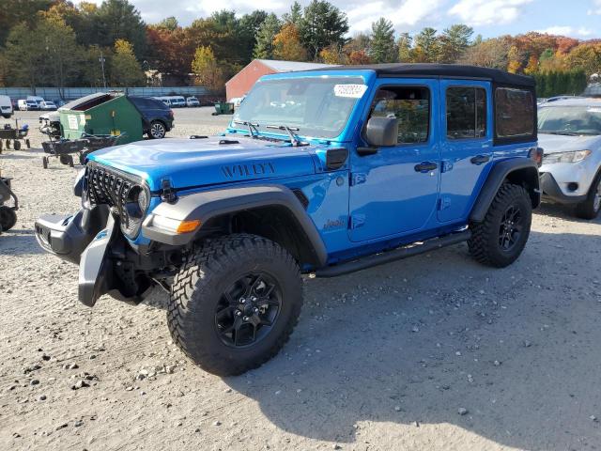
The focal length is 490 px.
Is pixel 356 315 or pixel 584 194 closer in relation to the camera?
pixel 356 315

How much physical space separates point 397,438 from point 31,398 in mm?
2183

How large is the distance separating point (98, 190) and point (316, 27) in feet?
247

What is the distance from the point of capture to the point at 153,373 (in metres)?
3.24

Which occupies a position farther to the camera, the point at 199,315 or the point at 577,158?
the point at 577,158

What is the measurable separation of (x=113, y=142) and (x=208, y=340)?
35.0ft

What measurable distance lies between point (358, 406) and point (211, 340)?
973 mm

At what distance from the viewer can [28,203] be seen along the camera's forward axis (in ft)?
26.2

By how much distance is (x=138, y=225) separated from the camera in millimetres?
3000

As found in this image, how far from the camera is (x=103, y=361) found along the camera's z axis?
3.38 metres

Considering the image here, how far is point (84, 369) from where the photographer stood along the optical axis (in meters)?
3.27

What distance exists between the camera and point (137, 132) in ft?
46.3

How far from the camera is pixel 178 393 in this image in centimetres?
304

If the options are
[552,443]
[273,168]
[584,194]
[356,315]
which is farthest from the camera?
[584,194]

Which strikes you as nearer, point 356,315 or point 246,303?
point 246,303

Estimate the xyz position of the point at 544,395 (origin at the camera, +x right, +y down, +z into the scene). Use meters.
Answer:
(1.53, 1.07, 3.08)

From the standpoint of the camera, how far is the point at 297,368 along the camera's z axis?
3.33 m

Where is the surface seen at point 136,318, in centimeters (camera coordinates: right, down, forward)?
(-134, 76, 401)

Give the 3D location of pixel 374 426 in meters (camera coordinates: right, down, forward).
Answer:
(0.42, 1.15, 2.80)

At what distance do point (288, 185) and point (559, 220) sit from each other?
562cm

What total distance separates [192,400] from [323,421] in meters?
0.81

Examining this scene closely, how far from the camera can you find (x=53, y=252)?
361 cm

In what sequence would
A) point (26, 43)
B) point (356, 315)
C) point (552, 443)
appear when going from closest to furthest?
1. point (552, 443)
2. point (356, 315)
3. point (26, 43)
